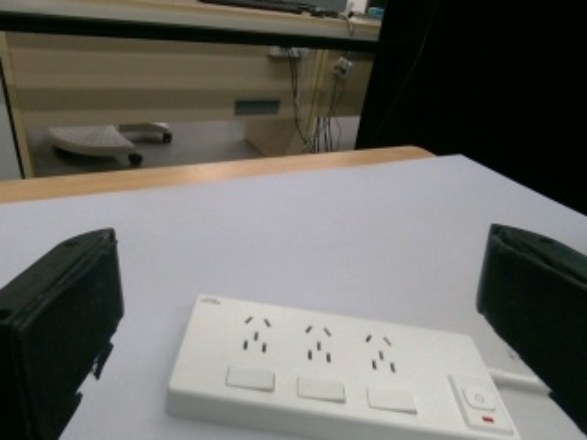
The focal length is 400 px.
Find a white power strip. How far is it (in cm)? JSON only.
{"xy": [285, 371], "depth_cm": 25.4}
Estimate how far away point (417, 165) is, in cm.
66.9
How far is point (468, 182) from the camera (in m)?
0.636
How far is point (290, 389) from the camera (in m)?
0.244
